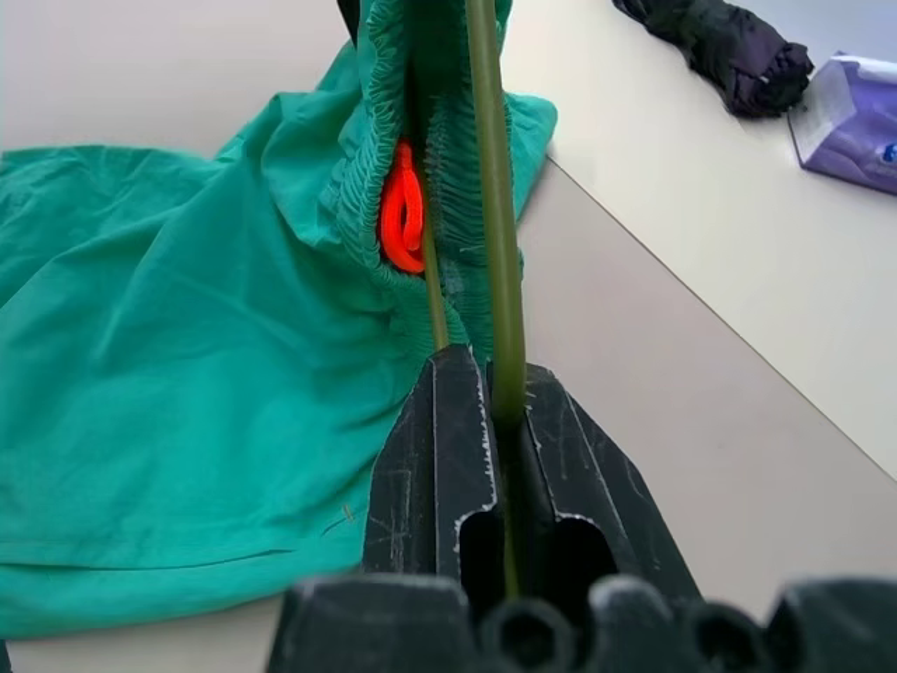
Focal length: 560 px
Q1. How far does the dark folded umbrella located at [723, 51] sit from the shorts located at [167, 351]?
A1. 52.3 cm

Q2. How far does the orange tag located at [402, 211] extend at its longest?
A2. 3.1 cm

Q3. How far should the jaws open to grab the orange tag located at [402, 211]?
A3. 1.0 cm

